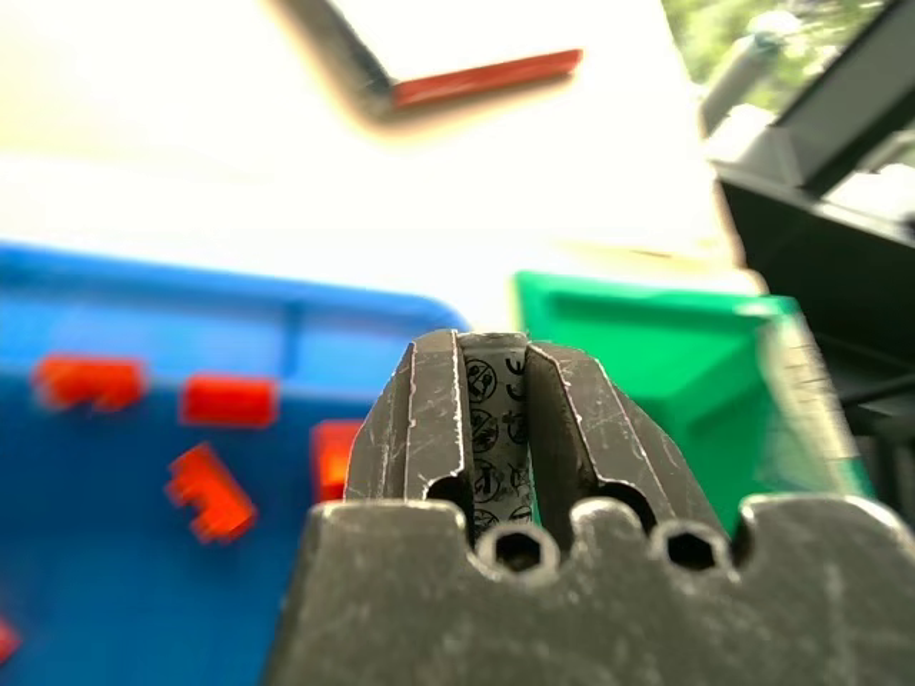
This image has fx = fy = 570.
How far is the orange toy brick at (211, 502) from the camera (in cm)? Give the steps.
True size ≈ 3.9 cm
Opposite edges: (178, 457), (237, 537)
Apparent size = √((237 - 178)² + (537 - 457)²) = 99 px
Depth = focal length × true size / apparent size = 570 × 3.9 / 99 = 22.5 cm
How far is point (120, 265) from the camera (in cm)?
24.9
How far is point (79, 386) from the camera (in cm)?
21.3
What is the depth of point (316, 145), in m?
0.333
